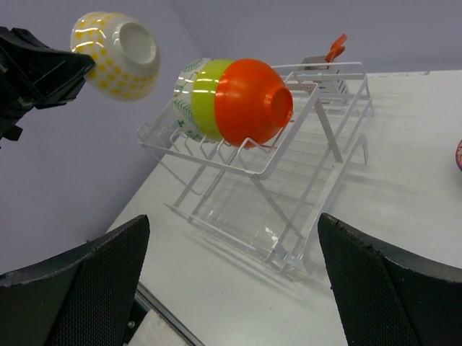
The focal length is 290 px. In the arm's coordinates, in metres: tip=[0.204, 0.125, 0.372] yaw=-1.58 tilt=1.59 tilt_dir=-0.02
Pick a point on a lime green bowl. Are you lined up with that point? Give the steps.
Lime green bowl: pixel (203, 99)
Going straight down, the gripper lands at: (367, 339)
Gap right in the image ≈ -0.070 m
Gap up in the image ≈ 0.211 m
Image right, in the arm's axes = (cos(yaw), sin(yaw)) = (cos(-1.58), sin(-1.58)) = (-0.009, -1.000)
Image up, in the arm's axes = (-sin(yaw), cos(yaw)) = (1.000, -0.009)
Move = gap right * image right + gap up * image up = -0.070 * (-0.009, -1.000) + 0.211 * (1.000, -0.009) = (0.212, 0.068) m
New position = tip + move = (0.204, 0.125) + (0.212, 0.068) = (0.416, 0.193) m
Length of the move = sqrt(0.212^2 + 0.068^2) = 0.223 m
Lined up (within 0.02 m)? 0.223 >= 0.02, so no
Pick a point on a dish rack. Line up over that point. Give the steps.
Dish rack: pixel (273, 223)
Going straight down, the gripper lands at: (367, 339)
Gap right in the image ≈ -0.121 m
Gap up in the image ≈ 0.223 m
Image right, in the arm's axes = (cos(yaw), sin(yaw)) = (cos(-1.58), sin(-1.58)) = (-0.009, -1.000)
Image up, in the arm's axes = (-sin(yaw), cos(yaw)) = (1.000, -0.009)
Move = gap right * image right + gap up * image up = -0.121 * (-0.009, -1.000) + 0.223 * (1.000, -0.009) = (0.224, 0.119) m
New position = tip + move = (0.204, 0.125) + (0.224, 0.119) = (0.428, 0.244) m
Length of the move = sqrt(0.224^2 + 0.119^2) = 0.254 m
Lined up already (within 0.02 m)? 0.254 >= 0.02, so no
